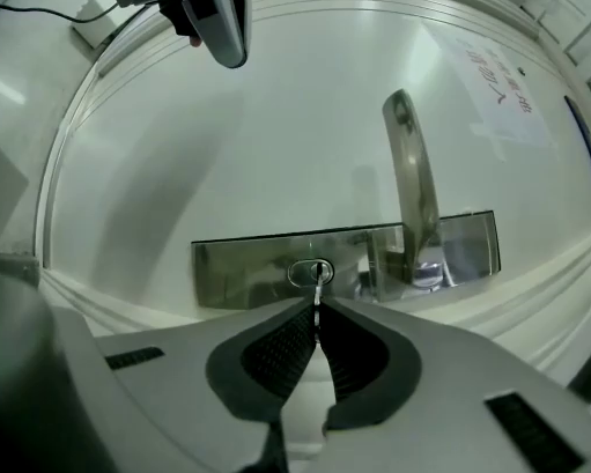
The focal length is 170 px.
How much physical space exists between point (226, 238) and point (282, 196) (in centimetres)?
7.5

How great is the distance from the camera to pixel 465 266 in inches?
5.08

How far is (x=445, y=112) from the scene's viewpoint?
13.7cm

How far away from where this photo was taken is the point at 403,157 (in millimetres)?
91

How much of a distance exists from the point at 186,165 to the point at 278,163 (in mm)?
123

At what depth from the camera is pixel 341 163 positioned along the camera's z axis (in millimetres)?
161

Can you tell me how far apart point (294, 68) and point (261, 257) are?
0.806 feet

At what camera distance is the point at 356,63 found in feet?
0.525

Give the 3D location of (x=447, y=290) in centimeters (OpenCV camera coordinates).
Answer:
(14.6, 5.8, 13.3)

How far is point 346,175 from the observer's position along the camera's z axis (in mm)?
160

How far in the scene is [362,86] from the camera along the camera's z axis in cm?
15.8

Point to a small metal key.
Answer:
(318, 295)

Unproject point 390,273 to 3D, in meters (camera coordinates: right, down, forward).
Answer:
(0.082, 0.034, 0.140)

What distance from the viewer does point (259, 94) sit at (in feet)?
0.598

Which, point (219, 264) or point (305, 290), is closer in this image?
point (305, 290)

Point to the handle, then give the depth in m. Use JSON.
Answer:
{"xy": [406, 178], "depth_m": 0.091}

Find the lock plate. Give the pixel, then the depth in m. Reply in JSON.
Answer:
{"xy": [249, 267], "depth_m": 0.169}

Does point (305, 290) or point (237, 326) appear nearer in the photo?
point (237, 326)

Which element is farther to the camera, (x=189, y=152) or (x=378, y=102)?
(x=189, y=152)

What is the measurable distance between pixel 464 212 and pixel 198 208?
295 millimetres
